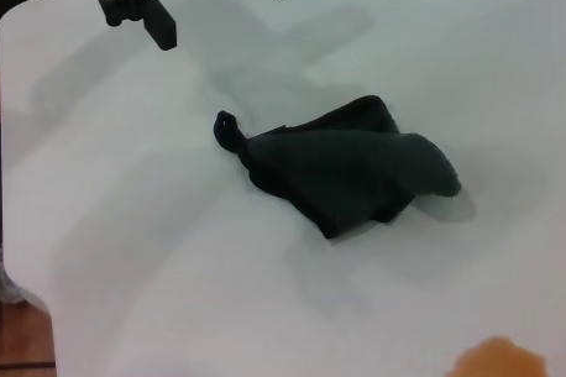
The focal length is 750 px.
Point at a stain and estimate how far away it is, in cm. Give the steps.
Location: (496, 364)
Endpoints: (456, 362), (544, 362)
Size in the image = 544 - 456 = 88 px
Actual size ~ 3.5 cm
Distance from the camera = focal length * actual size / size in the image = 750 * 3.5 / 88 = 29.8 cm
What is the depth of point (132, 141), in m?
0.490
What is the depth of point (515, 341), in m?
0.313
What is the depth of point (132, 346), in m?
0.353
